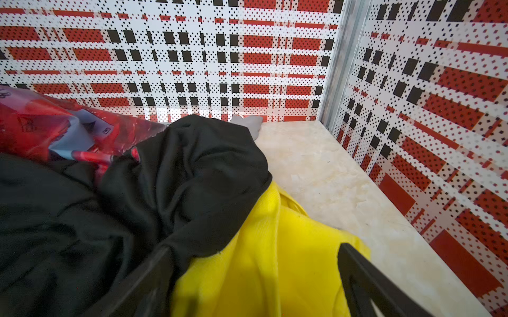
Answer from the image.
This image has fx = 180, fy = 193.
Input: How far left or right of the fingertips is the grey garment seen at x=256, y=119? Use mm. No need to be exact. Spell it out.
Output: right by six millimetres
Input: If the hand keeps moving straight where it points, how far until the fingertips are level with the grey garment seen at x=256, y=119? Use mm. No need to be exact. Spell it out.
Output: three hundred ninety-three millimetres
